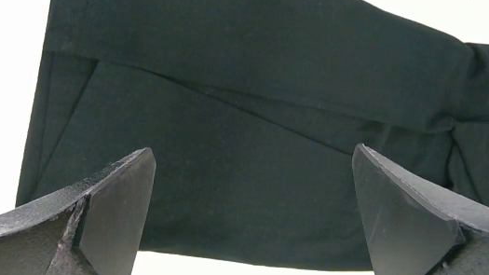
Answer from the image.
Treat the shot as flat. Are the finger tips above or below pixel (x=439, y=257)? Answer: above
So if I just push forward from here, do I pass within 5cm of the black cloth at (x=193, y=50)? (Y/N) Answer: N
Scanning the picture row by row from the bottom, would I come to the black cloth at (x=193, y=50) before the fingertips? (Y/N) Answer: N
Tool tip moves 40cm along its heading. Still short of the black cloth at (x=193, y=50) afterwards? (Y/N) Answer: N
